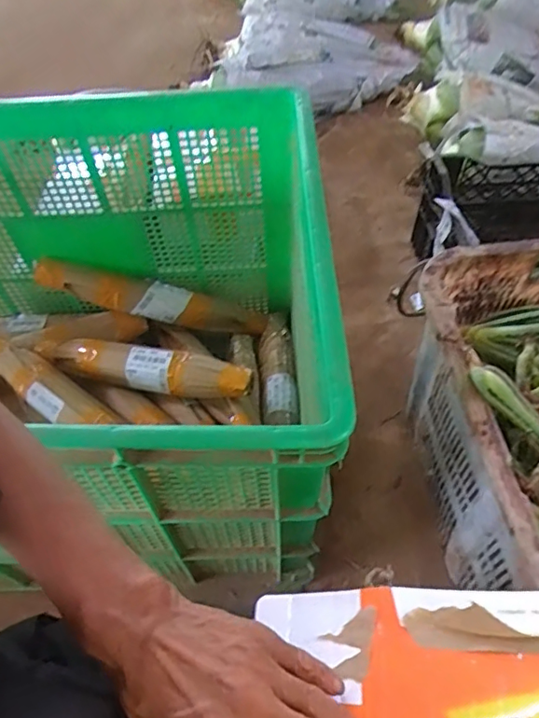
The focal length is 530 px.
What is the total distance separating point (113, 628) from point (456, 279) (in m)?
0.62

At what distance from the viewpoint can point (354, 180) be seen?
1327mm

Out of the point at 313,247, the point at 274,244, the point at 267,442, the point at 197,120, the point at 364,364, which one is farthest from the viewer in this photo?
the point at 364,364

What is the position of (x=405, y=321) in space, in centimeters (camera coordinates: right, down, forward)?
(27.8, -7.7, 108.4)

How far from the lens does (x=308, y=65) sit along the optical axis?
1325 mm

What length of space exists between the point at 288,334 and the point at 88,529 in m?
0.69

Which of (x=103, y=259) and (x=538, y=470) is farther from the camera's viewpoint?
(x=103, y=259)

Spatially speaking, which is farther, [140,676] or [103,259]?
[103,259]

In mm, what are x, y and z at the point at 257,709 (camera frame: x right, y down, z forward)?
(-7, 203, 307)

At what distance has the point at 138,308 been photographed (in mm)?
983

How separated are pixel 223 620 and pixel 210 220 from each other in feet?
2.30

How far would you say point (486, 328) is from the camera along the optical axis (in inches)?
28.28

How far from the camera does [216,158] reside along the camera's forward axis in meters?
0.81

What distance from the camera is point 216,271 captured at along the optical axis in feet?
3.29

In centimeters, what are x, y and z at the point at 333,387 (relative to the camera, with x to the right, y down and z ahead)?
(5.6, 2.5, 46.7)

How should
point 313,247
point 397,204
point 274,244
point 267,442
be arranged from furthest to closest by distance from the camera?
point 397,204 → point 274,244 → point 313,247 → point 267,442

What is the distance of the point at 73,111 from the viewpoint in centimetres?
74.0

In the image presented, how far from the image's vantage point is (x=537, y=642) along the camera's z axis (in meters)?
0.35

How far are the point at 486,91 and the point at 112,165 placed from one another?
2.914 ft

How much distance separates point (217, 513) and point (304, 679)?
27.5 cm

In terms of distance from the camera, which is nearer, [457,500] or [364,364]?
[457,500]

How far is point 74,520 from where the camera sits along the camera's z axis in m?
0.35

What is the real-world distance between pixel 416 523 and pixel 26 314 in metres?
0.81
